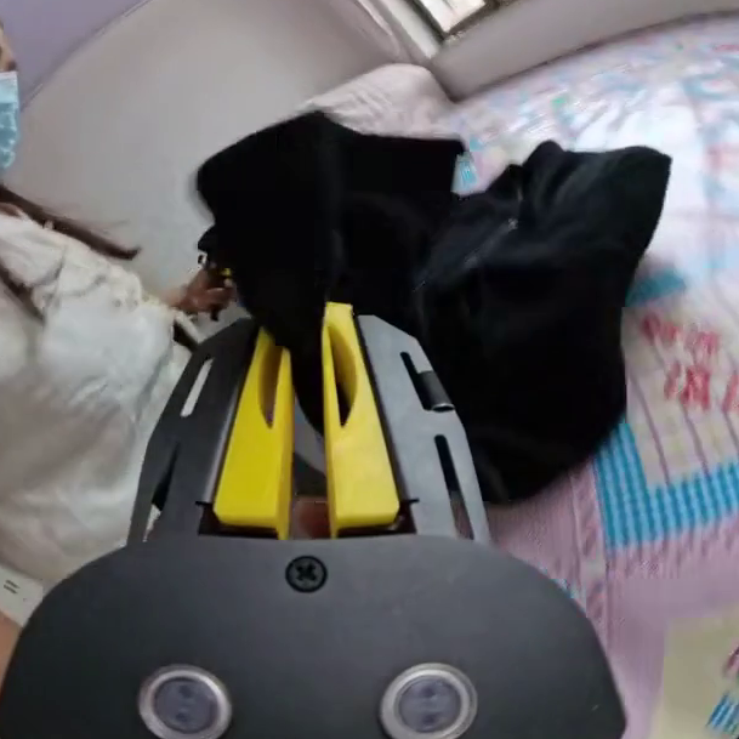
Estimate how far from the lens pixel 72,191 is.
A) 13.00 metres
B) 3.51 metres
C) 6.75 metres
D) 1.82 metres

D

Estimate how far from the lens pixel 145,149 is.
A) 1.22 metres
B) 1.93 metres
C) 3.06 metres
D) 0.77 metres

B

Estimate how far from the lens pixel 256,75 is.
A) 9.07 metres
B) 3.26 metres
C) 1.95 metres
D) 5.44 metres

C

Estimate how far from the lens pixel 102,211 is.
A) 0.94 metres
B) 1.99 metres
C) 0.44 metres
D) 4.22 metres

B

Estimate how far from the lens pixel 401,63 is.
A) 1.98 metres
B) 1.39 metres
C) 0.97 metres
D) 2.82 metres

A

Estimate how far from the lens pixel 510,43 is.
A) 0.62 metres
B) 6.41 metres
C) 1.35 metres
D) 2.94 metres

C

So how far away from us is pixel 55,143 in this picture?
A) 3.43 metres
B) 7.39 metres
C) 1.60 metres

C

